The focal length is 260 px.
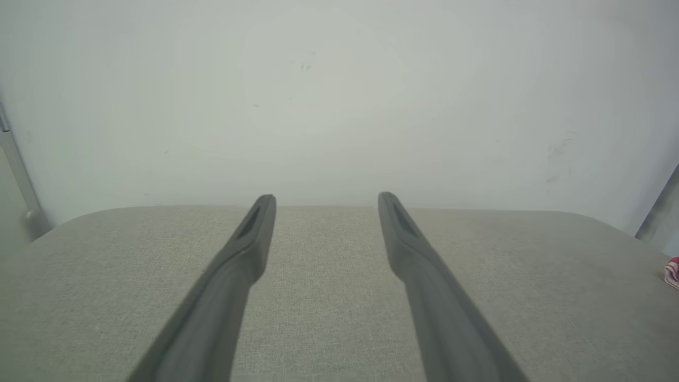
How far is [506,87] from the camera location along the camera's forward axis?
2.105 feet

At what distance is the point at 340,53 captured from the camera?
1.851ft

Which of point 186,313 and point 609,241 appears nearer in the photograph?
point 186,313

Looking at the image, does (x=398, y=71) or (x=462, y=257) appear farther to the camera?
(x=398, y=71)

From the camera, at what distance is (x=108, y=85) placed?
0.527 m

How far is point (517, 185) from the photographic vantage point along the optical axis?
762 mm

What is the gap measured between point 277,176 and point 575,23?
32.31 inches

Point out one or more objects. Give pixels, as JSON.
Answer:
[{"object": "garment", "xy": [673, 273]}]

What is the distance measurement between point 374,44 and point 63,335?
0.651m

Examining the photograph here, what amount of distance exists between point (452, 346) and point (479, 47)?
0.710m

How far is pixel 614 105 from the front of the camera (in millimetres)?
702

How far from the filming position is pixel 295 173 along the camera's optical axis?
0.652m

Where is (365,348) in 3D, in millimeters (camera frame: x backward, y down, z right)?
(-236, 155, 24)

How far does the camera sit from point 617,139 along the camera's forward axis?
0.752 metres

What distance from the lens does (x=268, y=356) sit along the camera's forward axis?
222mm

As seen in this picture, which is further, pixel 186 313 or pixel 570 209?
pixel 570 209

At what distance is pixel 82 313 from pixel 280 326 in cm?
19.8

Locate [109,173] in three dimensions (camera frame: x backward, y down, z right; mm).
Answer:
(-603, -17, -552)
